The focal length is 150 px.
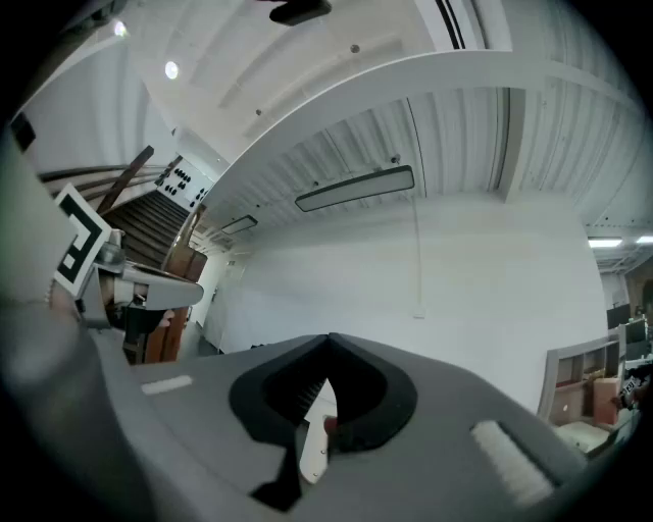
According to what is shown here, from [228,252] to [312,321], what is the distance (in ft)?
11.943

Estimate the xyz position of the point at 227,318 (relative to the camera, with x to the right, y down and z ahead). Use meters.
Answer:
(-1.903, 1.123, 2.500)

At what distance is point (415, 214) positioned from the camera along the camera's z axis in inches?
56.94

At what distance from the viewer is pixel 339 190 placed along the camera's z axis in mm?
1266

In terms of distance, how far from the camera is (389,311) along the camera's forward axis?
1210 mm

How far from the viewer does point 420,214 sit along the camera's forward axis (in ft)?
4.645

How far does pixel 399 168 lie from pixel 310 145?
0.844 meters

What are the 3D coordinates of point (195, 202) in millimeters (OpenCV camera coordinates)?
(-5599, -2429, 5095)

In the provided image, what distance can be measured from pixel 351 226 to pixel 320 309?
103.8cm

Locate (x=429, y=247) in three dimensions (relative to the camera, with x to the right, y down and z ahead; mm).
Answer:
(925, -112, 1246)

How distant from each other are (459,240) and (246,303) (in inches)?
116.77

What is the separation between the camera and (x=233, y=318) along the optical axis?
93.82 inches

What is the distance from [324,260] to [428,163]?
4.835 ft

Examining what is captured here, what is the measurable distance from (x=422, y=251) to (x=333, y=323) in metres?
1.086

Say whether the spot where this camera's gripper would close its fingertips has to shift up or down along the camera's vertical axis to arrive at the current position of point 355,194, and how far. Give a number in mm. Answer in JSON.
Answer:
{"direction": "up", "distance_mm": 627}

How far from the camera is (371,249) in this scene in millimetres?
1563

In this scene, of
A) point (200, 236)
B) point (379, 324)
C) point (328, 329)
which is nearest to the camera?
point (379, 324)

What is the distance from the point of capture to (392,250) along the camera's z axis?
143.1 cm

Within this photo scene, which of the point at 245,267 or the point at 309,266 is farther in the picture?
the point at 245,267

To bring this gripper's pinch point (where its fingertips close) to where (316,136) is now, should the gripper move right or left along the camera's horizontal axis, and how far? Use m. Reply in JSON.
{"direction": "left", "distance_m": 0.088}

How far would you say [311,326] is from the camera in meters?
1.537

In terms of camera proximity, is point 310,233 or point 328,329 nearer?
point 328,329

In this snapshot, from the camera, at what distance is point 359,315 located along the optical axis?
1.330m

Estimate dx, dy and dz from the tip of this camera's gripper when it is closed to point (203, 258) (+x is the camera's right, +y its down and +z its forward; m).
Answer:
(-0.627, -0.058, 0.554)

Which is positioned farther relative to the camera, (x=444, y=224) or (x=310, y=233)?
(x=310, y=233)

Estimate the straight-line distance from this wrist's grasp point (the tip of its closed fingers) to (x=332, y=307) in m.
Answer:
1.474

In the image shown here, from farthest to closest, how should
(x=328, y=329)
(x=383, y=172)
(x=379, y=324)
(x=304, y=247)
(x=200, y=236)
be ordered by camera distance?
(x=200, y=236) > (x=304, y=247) > (x=328, y=329) > (x=379, y=324) > (x=383, y=172)
